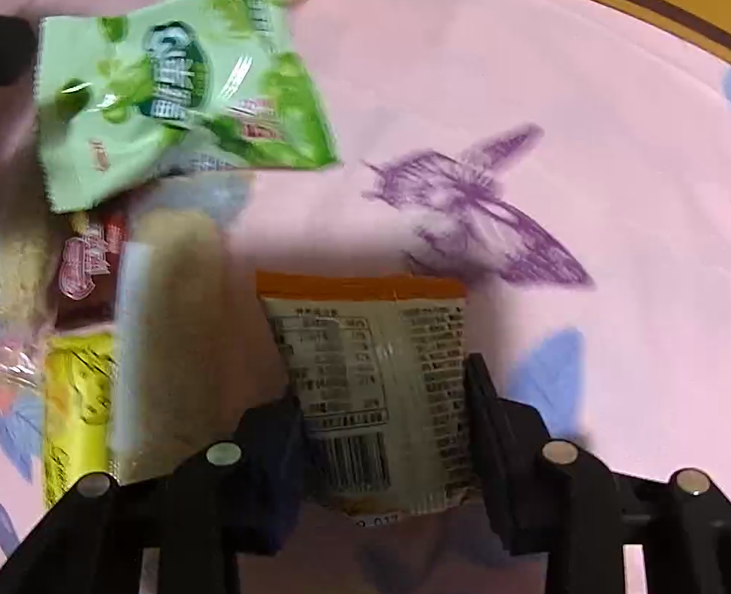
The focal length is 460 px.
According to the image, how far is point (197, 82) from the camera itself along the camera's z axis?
13.3cm

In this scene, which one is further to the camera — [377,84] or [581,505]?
[377,84]

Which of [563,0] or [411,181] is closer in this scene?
[411,181]

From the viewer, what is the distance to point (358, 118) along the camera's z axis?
15.7 centimetres

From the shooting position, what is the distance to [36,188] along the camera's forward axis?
16.1 centimetres

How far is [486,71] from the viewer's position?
160 millimetres

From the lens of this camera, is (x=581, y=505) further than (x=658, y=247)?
No

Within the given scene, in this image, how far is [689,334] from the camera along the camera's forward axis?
128 mm

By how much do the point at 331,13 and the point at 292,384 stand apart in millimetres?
160

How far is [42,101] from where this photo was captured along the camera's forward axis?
120 mm

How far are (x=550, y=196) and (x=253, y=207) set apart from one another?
0.334 feet

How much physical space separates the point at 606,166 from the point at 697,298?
0.196 feet

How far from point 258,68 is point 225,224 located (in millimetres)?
55

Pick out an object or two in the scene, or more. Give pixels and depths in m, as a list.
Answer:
- pink patterned cloth [621,139]: 0.148 m
- brown-and-pink packet [92,258]: 0.136 m
- yellow packet [77,398]: 0.113 m
- orange-edged snack packet [369,361]: 0.107 m

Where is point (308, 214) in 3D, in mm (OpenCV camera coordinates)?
(-19, -27, 148)

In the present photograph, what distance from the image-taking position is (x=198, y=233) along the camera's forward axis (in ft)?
0.48

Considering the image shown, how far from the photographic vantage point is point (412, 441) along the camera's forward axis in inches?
4.06

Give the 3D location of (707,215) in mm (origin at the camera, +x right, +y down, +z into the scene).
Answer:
(132, -28, 138)
